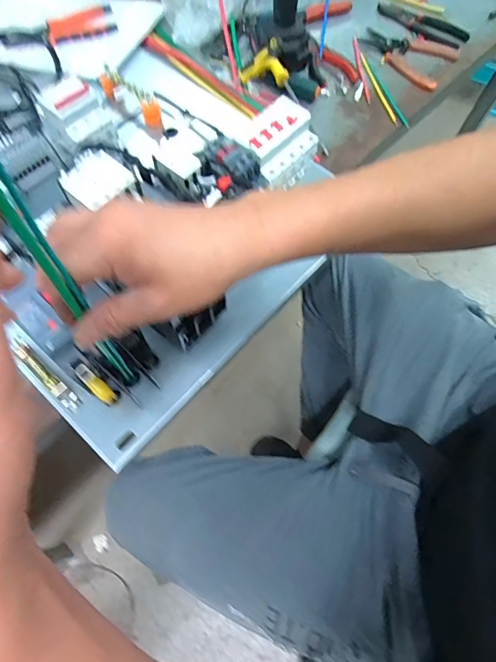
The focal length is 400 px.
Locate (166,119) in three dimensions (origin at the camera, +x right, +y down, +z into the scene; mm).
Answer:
(-113, -295, 565)

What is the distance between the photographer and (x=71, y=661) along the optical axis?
148 mm

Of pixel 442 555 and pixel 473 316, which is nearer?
pixel 442 555

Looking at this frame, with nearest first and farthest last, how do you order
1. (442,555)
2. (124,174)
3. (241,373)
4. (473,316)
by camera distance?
(124,174)
(442,555)
(473,316)
(241,373)

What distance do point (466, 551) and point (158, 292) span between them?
15.17 inches

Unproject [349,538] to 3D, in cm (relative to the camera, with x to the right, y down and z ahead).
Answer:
(10.7, 22.0, 43.0)

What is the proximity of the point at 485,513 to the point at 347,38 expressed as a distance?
2.388 feet

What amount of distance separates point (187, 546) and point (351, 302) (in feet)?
1.340

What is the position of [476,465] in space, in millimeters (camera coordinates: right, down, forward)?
(228, 134, 404)

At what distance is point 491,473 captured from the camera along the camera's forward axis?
39.7 cm

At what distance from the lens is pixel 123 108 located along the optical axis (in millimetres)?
578

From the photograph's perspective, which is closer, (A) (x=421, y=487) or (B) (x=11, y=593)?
(B) (x=11, y=593)

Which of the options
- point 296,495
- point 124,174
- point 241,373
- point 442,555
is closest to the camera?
point 124,174

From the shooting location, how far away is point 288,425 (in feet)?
3.535

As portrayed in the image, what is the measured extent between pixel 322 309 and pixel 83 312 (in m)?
0.503

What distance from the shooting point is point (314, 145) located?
490 mm

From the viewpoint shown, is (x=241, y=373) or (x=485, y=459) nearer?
(x=485, y=459)

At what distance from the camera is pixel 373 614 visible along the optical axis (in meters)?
0.400

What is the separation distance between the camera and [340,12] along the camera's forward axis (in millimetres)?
668

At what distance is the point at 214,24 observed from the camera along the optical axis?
2.043 ft

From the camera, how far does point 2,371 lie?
4.98 inches

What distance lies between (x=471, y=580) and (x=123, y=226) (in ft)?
1.440

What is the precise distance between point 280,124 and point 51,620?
0.472m
